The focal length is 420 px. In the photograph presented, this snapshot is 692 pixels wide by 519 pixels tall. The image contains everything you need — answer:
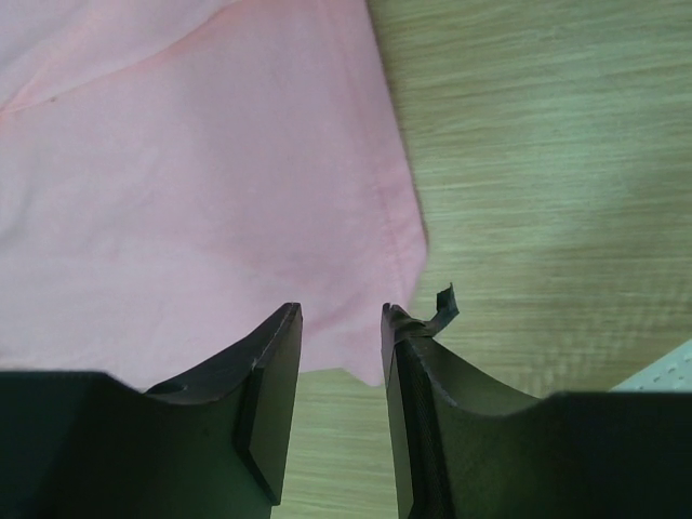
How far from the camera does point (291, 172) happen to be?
0.237 metres

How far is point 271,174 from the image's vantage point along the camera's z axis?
240mm

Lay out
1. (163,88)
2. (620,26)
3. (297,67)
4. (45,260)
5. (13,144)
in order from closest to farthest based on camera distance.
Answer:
1. (620,26)
2. (297,67)
3. (163,88)
4. (13,144)
5. (45,260)

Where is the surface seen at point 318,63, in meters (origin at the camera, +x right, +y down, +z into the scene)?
(-0.014, -0.095, 0.205)

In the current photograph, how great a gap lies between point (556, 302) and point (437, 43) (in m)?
0.154

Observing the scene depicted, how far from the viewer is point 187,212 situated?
0.266m

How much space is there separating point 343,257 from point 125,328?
19.7cm

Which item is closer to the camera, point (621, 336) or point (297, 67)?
point (297, 67)

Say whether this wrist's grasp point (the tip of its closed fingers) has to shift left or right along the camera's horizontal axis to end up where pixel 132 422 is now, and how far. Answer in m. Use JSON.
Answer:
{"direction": "left", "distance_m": 0.018}

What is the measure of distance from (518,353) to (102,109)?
29.0 cm

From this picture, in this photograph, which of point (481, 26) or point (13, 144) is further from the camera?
point (13, 144)

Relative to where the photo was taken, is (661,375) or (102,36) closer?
(102,36)

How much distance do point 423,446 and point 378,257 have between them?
0.182 m

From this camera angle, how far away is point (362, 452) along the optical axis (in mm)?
347

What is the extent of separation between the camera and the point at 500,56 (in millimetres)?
188

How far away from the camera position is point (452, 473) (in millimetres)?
60

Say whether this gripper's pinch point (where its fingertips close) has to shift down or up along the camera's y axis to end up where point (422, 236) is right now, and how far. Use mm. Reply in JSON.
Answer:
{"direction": "up", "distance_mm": 31}

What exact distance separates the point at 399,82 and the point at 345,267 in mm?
110

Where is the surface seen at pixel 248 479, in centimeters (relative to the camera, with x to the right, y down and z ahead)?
(-1.8, 3.9, 7.5)

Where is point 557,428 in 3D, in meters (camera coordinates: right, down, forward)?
(0.017, 0.014, 0.034)

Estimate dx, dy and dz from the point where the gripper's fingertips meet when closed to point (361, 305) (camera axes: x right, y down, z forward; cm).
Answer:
(1.2, 1.2, 12.3)

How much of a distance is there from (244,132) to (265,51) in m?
0.044

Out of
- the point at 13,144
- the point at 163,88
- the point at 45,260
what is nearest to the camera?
the point at 163,88

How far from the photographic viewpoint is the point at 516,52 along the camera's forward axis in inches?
7.33

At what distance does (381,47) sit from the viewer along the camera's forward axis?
19.7cm

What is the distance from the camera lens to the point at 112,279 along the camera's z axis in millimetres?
309

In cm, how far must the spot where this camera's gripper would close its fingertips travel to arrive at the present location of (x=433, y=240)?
10.7
